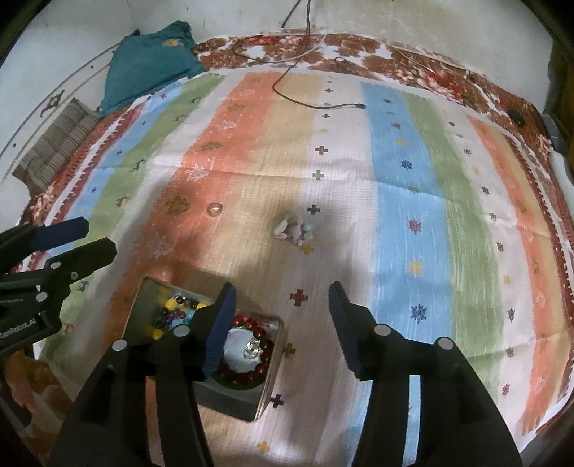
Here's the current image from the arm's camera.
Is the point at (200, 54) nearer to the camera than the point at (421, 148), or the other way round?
The nearer one is the point at (421, 148).
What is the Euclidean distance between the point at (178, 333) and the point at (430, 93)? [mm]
Estimated: 777 millimetres.
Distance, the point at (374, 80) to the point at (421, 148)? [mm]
My estimate is 317 millimetres.
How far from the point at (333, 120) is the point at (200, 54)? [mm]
Close to 691 millimetres.
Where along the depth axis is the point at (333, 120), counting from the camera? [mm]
Looks like 376 millimetres.
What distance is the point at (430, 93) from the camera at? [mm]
Depth: 469 millimetres.
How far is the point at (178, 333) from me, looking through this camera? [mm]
Maybe 74 millimetres.
